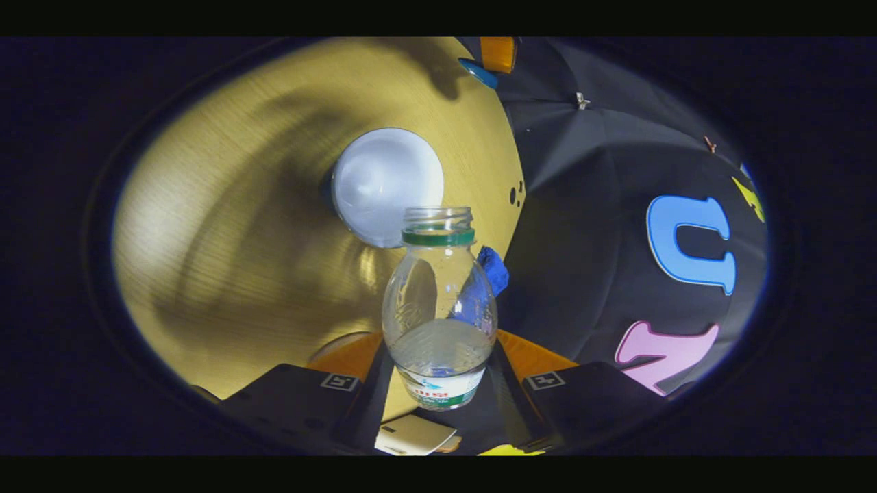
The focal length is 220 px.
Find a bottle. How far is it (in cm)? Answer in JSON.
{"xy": [440, 303], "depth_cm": 9.3}
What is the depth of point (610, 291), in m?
0.348
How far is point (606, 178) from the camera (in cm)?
37.3
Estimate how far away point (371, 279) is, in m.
0.183
